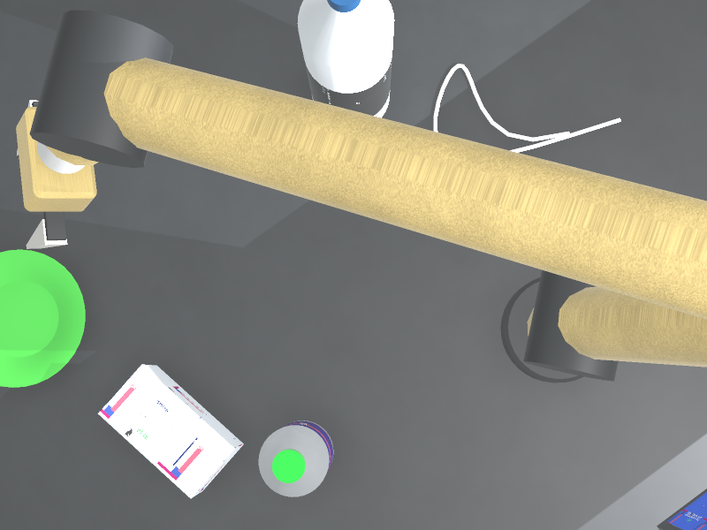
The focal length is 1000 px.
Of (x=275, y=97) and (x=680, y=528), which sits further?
(x=680, y=528)

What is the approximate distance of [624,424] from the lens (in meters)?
1.089

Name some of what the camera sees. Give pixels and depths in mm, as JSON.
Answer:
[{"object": "box", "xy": [171, 429], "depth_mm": 1022}, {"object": "bottle", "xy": [296, 458], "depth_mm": 906}]

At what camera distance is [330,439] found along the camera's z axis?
1.092 metres

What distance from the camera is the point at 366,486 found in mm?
1086

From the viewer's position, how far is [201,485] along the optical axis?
3.332 ft

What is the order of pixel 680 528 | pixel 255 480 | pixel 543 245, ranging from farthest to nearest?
pixel 255 480
pixel 680 528
pixel 543 245

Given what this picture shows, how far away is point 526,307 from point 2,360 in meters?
0.577

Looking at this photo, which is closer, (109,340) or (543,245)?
(543,245)

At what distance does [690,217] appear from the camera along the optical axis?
1.872ft

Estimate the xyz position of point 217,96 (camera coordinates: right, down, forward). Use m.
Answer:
(-0.095, -0.118, 0.699)

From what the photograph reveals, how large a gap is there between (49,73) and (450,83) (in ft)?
1.701

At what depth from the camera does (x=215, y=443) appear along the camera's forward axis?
102.0cm

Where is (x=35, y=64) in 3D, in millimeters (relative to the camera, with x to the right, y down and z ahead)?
(-365, -230, 1147)

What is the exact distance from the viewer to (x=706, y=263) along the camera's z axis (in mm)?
559

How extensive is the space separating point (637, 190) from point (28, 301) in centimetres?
74.8

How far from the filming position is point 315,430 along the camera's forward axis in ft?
3.285

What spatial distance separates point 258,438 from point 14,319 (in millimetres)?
303
